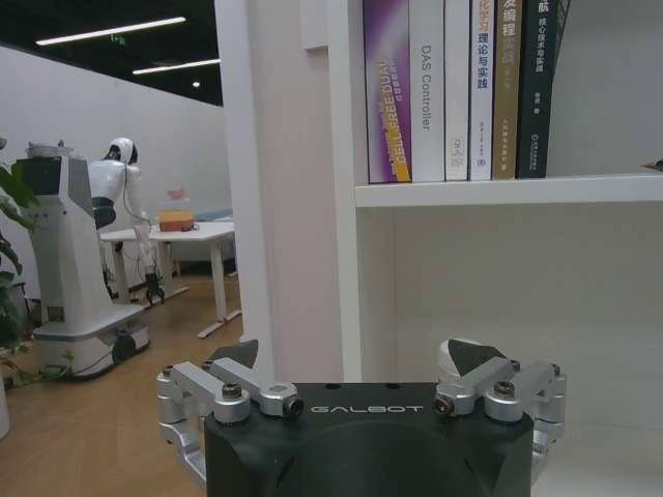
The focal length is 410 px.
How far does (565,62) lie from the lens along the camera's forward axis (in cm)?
49.1

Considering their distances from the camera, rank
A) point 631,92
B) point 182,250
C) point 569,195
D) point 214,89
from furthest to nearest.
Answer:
point 214,89, point 182,250, point 631,92, point 569,195

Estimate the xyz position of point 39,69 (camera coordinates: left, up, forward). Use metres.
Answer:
(2.265, 1.444, 3.128)

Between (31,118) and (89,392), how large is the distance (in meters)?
2.201

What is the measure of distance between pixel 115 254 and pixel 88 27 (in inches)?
158.05

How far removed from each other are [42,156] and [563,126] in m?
2.454

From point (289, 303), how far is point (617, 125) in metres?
0.513

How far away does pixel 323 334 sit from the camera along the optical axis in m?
0.661

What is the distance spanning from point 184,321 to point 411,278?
2.903 meters

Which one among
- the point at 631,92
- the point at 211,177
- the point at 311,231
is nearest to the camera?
the point at 631,92

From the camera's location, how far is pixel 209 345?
2679mm

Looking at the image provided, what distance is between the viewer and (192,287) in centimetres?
410.7

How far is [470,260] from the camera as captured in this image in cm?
56.8

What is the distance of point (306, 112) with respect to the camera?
59.6cm

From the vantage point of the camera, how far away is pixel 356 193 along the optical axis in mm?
351

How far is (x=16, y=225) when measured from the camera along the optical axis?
2872 millimetres

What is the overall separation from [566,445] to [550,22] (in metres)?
0.494

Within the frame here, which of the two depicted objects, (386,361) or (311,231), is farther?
(311,231)

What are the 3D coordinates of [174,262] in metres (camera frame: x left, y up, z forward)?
(1.769, -0.078, 4.564)

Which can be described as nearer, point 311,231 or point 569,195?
point 569,195

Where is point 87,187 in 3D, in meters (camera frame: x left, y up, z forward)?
(1.385, 0.384, 2.288)

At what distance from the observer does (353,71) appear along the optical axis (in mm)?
348

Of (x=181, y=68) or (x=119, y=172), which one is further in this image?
(x=181, y=68)
